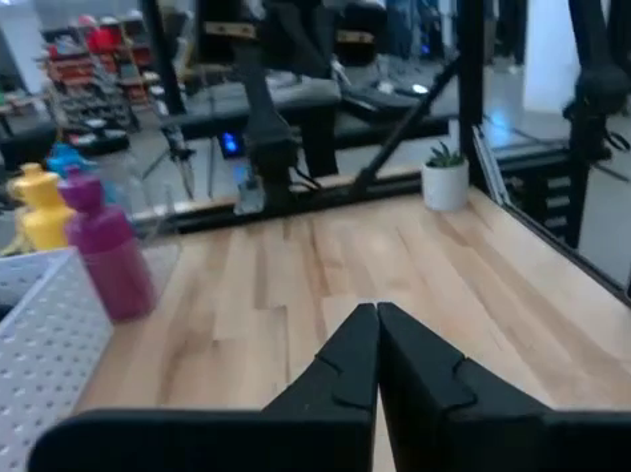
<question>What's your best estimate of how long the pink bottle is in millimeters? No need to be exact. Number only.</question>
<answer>200</answer>
